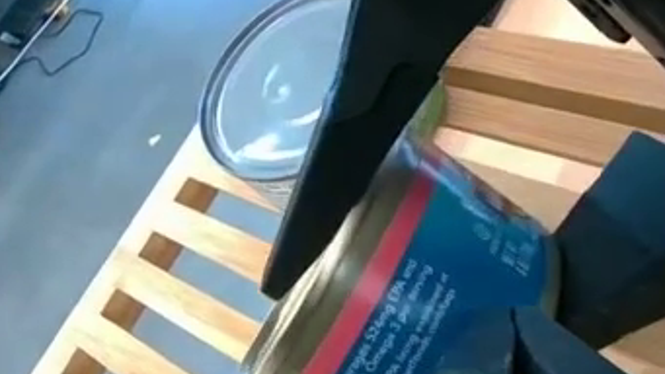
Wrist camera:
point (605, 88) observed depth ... 200 mm.
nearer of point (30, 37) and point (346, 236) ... Point (346, 236).
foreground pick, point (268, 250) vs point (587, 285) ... Point (587, 285).
